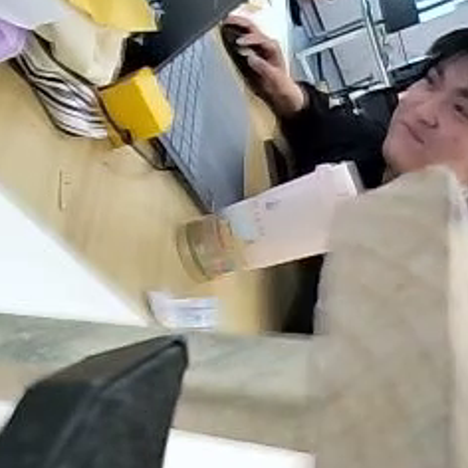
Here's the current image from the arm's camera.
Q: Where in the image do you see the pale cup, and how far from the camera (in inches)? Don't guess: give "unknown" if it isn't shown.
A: (x=266, y=225), 22.8 inches
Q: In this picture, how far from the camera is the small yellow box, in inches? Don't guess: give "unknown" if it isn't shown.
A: Depth: 19.5 inches.
